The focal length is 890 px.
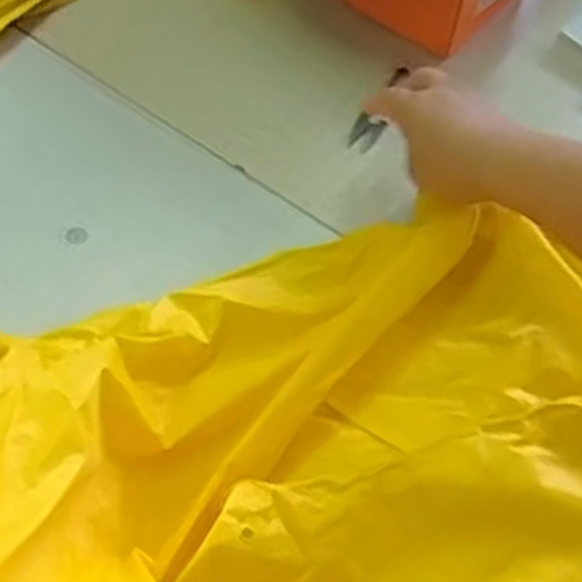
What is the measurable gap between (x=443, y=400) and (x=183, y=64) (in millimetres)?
346

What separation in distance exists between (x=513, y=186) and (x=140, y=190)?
276mm

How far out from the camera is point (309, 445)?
540mm

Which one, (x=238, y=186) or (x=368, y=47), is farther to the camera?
(x=368, y=47)

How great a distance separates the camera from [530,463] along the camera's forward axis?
0.493 metres

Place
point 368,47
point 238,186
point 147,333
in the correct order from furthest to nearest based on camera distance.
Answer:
point 368,47, point 238,186, point 147,333

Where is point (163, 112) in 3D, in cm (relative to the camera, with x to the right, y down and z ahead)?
(-9.7, -13.7, 68.6)

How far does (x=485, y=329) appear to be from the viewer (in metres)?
0.571

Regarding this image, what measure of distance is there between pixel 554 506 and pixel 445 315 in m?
0.146

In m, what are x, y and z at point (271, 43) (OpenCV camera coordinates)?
(-0.016, -0.204, 0.731)

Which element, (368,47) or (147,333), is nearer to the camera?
(147,333)

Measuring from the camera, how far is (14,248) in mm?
603

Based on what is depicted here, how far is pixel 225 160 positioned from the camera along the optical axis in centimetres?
66.1

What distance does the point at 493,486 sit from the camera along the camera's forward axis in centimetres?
48.6

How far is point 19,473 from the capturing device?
0.407m

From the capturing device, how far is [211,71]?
711mm

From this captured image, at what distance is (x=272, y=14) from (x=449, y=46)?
0.496 feet

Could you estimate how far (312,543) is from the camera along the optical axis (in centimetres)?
45.9

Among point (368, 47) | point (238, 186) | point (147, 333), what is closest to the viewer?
point (147, 333)

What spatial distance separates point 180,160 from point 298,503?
291 millimetres

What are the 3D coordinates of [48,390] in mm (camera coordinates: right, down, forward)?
(-121, 49, 450)

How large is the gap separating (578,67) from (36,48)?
1.460 feet
